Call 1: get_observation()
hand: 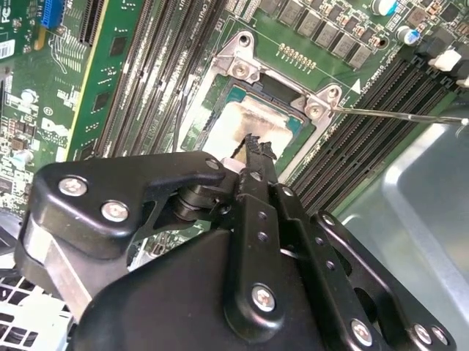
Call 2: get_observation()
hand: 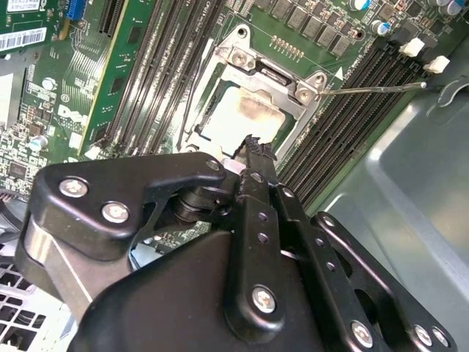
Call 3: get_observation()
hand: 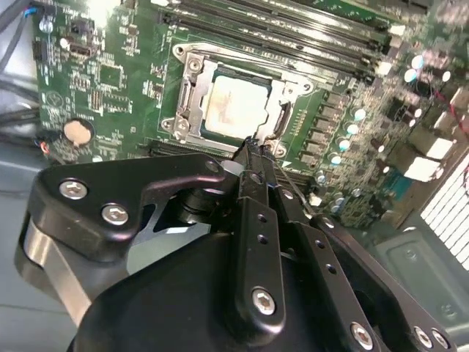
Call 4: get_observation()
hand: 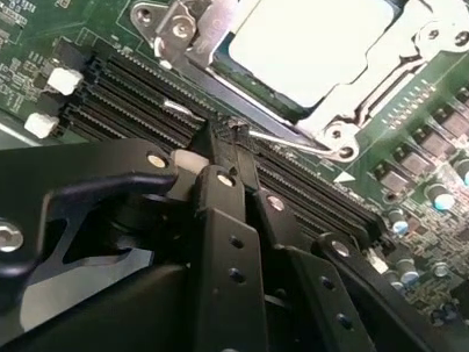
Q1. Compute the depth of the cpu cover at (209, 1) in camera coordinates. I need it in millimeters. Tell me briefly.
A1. That's 148 mm.

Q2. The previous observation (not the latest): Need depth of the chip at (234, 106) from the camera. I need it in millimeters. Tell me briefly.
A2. Approximately 211 mm.

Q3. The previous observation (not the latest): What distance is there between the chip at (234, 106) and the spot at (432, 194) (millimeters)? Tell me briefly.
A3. Just about 167 mm.

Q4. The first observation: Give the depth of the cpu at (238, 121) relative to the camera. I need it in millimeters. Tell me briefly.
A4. That's 162 mm.

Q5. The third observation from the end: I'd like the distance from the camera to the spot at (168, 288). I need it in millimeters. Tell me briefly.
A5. It's roughly 61 mm from the lens.

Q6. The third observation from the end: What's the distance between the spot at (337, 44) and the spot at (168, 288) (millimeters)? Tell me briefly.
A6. I get 163 mm.

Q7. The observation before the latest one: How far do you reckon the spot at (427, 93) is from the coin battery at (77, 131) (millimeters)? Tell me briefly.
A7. approx 258 mm

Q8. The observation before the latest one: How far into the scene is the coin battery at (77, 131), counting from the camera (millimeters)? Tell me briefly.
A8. That's 223 mm.

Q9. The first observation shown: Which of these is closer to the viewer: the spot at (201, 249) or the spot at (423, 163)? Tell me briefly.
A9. I'd say the spot at (201, 249).

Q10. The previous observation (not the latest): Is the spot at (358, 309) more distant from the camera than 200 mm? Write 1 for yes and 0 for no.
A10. 0

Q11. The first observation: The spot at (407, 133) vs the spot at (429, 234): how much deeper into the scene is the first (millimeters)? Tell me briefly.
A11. 24 mm more distance.

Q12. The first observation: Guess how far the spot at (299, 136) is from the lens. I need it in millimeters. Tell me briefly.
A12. The spot at (299, 136) sits about 173 mm away.

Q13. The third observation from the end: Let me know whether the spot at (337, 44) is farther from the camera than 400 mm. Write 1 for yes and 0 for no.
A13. 0

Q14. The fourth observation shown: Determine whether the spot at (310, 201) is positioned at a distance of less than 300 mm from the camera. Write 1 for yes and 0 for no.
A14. 1

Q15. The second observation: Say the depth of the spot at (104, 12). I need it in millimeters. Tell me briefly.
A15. About 154 mm.

